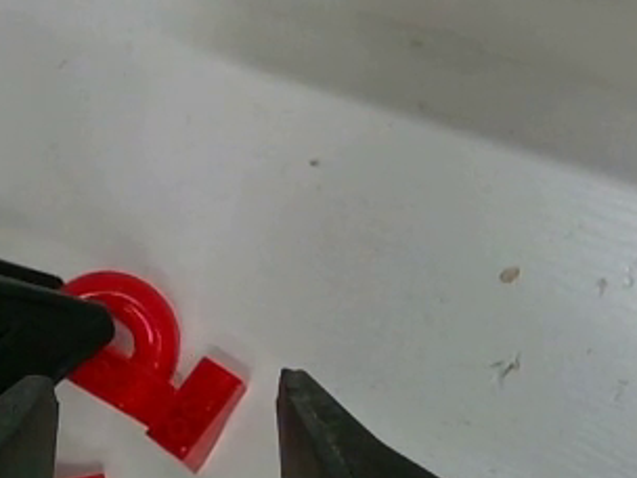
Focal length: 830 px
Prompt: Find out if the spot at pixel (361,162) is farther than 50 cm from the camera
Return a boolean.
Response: False

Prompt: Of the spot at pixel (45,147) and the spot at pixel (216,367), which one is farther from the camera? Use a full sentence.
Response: Of the spot at pixel (216,367) and the spot at pixel (45,147), the one farther from the camera is the spot at pixel (45,147).

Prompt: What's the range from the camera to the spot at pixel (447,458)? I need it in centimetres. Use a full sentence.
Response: The camera sees the spot at pixel (447,458) at a depth of 24.7 cm.

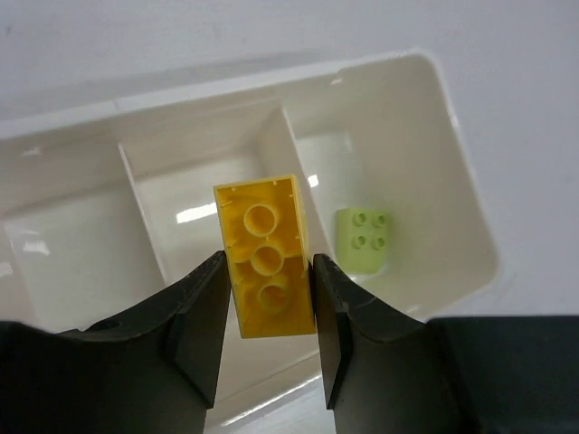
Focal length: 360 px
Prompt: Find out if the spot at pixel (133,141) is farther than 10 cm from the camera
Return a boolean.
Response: True

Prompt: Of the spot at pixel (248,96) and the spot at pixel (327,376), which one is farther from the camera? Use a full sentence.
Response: Of the spot at pixel (327,376) and the spot at pixel (248,96), the one farther from the camera is the spot at pixel (248,96).

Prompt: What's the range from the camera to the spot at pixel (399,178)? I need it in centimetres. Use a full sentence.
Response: The camera sees the spot at pixel (399,178) at a depth of 24.2 cm.

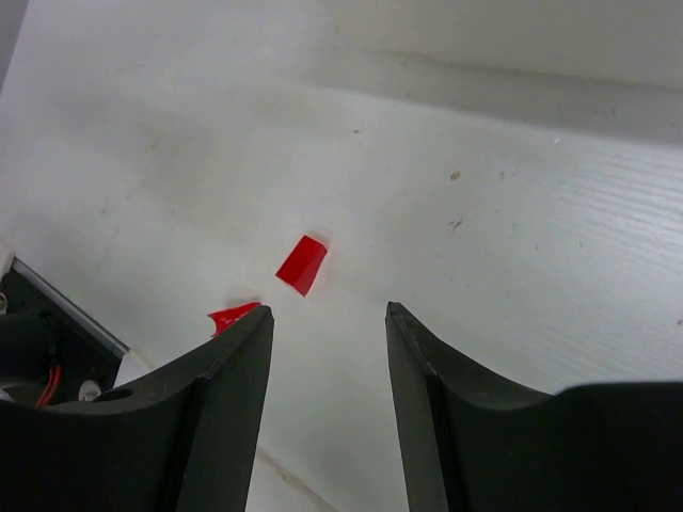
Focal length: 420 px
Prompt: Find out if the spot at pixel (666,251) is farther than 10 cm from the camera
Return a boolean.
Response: True

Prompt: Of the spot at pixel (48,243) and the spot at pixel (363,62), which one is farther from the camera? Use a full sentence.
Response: Of the spot at pixel (363,62) and the spot at pixel (48,243), the one farther from the camera is the spot at pixel (48,243).

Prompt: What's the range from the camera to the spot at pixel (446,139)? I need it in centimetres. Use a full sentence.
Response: The camera sees the spot at pixel (446,139) at a depth of 23.7 cm.

